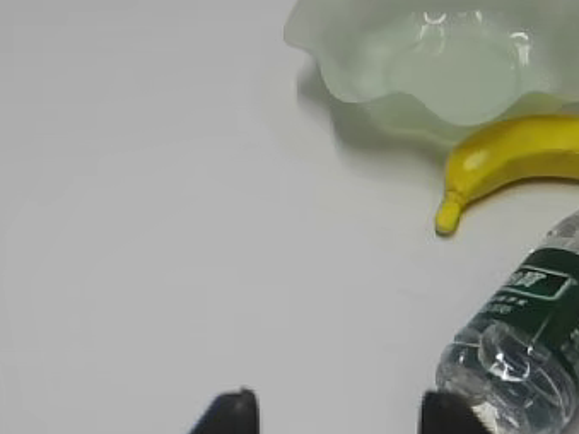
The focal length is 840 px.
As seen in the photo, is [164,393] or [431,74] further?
[431,74]

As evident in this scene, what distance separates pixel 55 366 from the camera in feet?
1.40

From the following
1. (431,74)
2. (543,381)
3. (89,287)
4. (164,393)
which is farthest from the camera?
(431,74)

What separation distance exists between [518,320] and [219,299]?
0.16m

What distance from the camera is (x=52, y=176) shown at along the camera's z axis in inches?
20.75

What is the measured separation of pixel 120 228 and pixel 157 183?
1.57 inches

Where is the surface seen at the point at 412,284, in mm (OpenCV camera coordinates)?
(65, 36, 444)

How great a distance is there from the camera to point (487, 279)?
44.2 centimetres

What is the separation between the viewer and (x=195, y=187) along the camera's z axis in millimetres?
509

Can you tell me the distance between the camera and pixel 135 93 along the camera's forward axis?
579 millimetres

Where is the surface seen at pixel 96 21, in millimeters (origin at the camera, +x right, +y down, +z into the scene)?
(-146, -148, 644)

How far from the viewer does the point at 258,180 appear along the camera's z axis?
0.51m

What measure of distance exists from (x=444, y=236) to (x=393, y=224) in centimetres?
3.0

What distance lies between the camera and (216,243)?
1.562 feet

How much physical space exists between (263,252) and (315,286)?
3.9cm

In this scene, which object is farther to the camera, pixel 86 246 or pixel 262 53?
pixel 262 53

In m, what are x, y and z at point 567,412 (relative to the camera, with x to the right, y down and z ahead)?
(0.117, 0.082, 0.351)

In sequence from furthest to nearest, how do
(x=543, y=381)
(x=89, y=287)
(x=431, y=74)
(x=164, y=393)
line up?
(x=431, y=74)
(x=89, y=287)
(x=164, y=393)
(x=543, y=381)

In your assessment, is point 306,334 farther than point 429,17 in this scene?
No

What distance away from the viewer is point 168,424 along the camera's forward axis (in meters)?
0.40

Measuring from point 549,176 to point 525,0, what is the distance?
15.8 cm

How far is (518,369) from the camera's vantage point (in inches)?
13.51

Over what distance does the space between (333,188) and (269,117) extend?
81 mm
